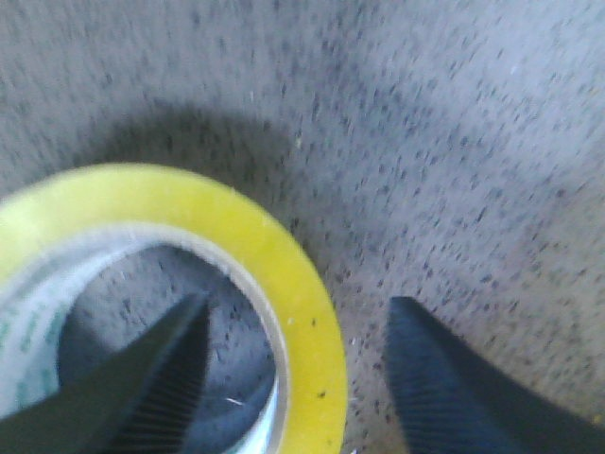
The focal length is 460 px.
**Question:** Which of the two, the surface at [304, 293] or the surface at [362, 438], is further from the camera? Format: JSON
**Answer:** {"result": "surface at [362, 438]"}

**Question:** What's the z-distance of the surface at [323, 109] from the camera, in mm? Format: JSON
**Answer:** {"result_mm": 174}

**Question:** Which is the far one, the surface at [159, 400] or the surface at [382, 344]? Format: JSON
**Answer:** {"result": "surface at [382, 344]"}

